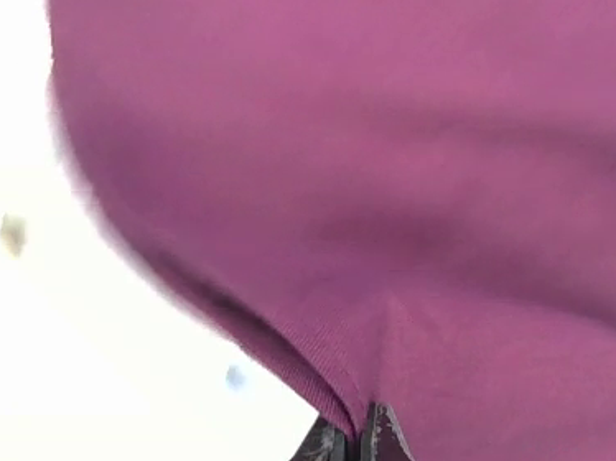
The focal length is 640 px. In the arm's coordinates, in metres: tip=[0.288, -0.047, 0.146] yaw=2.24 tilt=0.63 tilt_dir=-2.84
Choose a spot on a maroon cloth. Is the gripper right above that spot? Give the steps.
Maroon cloth: at (542, 176)
Going straight down, the gripper lands at: (297, 289)
Gap right in the image ≈ 0.108 m
Gap up in the image ≈ 0.043 m
Image right, in the arm's axes = (cos(yaw), sin(yaw)) = (cos(2.24), sin(2.24)) = (-0.620, 0.784)
Image up, in the arm's axes = (-sin(yaw), cos(yaw)) = (-0.784, -0.620)
Move = gap right × image right + gap up × image up = 0.108 × (-0.620, 0.784) + 0.043 × (-0.784, -0.620) = (-0.101, 0.058) m
New position = tip + move = (0.288, -0.047) + (-0.101, 0.058) = (0.187, 0.011) m
Length of the move = √((-0.101)² + 0.058²) = 0.116 m
Lined up (within 0.02 m)? 0.116 ≥ 0.02, so no
